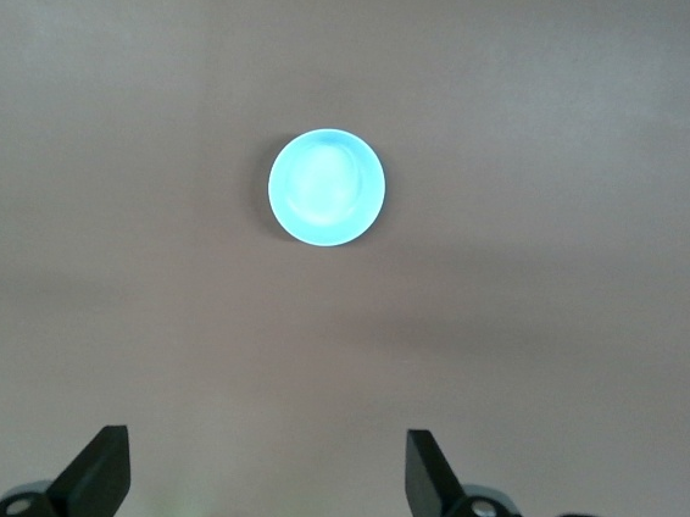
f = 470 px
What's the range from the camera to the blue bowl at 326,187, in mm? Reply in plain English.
It's 520 mm away.
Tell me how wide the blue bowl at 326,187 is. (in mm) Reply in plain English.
Best guess: 120 mm.
